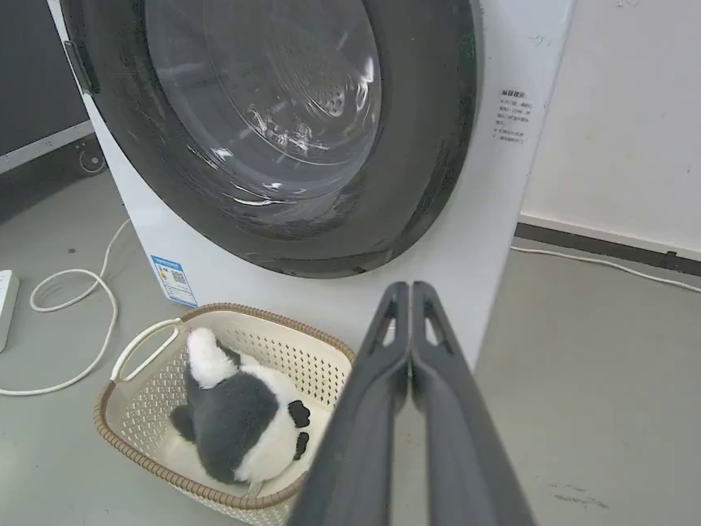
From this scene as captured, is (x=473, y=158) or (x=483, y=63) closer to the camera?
(x=483, y=63)

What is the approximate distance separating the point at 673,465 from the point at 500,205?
0.516 meters

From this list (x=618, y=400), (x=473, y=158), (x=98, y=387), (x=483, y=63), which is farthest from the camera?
(x=98, y=387)

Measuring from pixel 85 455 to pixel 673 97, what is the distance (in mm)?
1176

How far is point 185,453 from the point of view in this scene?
59.4 centimetres

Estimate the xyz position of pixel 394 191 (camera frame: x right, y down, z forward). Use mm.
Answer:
(46, -74, 408)

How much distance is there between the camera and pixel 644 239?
0.861 meters

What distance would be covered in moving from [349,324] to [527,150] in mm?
375

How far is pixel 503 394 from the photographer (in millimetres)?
654

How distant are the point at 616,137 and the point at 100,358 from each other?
108.8cm

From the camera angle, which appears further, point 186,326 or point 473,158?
point 186,326

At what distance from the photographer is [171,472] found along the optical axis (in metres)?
0.424

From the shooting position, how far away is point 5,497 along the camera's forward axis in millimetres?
570

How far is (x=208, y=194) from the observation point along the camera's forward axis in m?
0.552

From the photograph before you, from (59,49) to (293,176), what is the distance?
986mm

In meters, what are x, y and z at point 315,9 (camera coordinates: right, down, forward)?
(-0.034, -0.254, 0.405)

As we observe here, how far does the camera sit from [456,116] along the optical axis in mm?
332

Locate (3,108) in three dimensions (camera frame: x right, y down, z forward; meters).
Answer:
(-0.831, -0.372, 1.028)

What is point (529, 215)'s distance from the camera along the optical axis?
95.6cm

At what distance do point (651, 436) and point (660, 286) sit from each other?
16.79 inches

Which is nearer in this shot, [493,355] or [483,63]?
[483,63]

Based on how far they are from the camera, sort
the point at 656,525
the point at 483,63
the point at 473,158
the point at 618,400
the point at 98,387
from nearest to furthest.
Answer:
the point at 483,63
the point at 473,158
the point at 656,525
the point at 618,400
the point at 98,387

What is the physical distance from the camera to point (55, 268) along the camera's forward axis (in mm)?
972
